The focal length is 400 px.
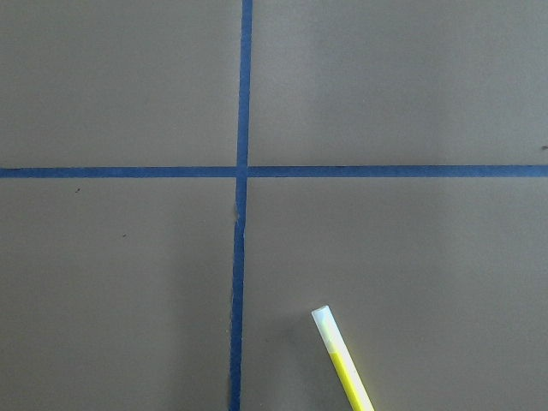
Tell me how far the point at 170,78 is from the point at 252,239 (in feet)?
0.571

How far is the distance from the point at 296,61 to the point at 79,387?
360mm

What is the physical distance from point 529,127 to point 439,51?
101 millimetres

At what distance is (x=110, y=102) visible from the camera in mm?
385

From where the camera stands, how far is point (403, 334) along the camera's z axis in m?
0.333

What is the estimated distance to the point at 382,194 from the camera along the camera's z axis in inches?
13.66

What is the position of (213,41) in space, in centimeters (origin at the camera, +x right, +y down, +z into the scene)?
(-5.9, -15.6, 38.0)

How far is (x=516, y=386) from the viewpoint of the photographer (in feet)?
1.047

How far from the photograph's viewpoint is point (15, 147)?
392 mm

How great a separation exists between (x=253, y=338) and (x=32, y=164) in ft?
0.897

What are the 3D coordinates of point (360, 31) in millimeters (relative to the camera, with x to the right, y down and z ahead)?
(79, -159, 364)

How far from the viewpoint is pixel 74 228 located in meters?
0.377

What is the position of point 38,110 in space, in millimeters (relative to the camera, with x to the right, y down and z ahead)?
(-236, -94, 394)

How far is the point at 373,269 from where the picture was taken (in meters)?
0.341

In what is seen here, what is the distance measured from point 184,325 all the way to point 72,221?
14.7 centimetres

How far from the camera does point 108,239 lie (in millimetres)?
372

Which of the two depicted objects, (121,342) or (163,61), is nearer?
(121,342)

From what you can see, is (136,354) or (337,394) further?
(136,354)

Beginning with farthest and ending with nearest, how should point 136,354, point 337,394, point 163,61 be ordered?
1. point 163,61
2. point 136,354
3. point 337,394

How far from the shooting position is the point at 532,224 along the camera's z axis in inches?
13.01

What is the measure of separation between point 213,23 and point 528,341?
39.5 cm

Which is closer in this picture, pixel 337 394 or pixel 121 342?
pixel 337 394

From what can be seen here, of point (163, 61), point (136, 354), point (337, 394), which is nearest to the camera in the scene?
point (337, 394)
